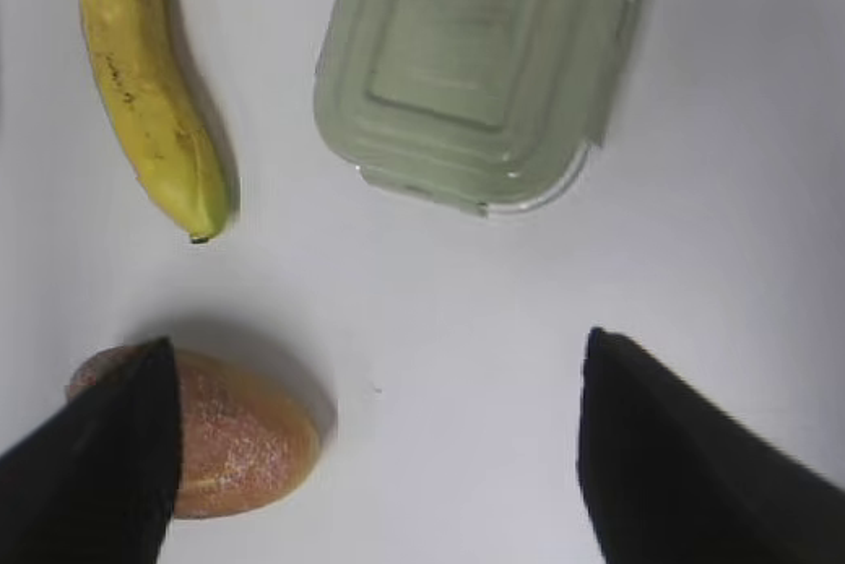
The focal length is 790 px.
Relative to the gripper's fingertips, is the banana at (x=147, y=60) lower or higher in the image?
higher

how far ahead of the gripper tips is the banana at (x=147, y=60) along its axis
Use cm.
25.8 cm

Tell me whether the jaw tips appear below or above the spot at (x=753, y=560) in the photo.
above

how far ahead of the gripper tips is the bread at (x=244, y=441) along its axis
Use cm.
14.5 cm

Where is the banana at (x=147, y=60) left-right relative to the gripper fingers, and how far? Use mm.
98 mm left

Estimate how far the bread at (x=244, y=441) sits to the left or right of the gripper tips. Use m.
0.049 m left

